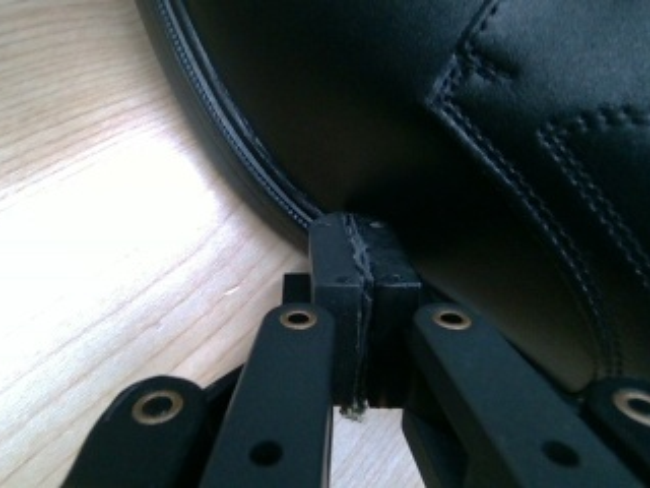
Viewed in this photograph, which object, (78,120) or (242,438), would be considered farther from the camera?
(78,120)

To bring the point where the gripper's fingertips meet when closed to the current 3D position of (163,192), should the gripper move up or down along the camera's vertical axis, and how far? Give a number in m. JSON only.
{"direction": "up", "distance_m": 0.020}

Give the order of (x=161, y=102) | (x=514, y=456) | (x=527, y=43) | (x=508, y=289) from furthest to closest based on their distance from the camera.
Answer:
(x=161, y=102) > (x=508, y=289) > (x=527, y=43) > (x=514, y=456)

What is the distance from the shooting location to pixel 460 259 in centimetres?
9.3

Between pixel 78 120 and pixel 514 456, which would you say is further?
pixel 78 120

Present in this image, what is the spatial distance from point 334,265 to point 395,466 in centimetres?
6.7

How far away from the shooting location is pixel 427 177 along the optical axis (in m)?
0.101

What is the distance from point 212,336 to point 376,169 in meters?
0.057

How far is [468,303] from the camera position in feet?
0.323

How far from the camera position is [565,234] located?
7.8cm

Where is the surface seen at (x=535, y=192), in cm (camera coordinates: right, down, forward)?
(3.6, -0.9, 7.7)

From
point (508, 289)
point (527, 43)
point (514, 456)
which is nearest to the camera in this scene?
point (514, 456)

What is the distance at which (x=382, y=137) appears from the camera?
0.100 meters

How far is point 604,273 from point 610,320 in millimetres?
10

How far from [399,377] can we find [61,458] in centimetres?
7.3

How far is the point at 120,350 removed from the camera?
3.91 inches

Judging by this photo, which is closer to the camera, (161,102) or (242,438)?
(242,438)

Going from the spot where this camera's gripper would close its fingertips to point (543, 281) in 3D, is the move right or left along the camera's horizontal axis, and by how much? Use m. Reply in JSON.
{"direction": "right", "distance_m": 0.036}

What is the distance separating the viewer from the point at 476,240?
8.8cm

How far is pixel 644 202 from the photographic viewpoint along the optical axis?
0.233 feet

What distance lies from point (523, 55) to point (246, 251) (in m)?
0.076

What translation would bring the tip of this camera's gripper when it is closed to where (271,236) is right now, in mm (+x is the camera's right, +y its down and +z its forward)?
(-18, -8, -3)

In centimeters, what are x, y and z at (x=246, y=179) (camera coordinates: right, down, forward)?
(-1.8, -1.5, 10.1)

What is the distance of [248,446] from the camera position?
0.164ft

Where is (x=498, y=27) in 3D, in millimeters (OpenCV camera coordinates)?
(27, -34, 71)

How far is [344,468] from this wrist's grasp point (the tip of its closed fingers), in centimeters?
5.1
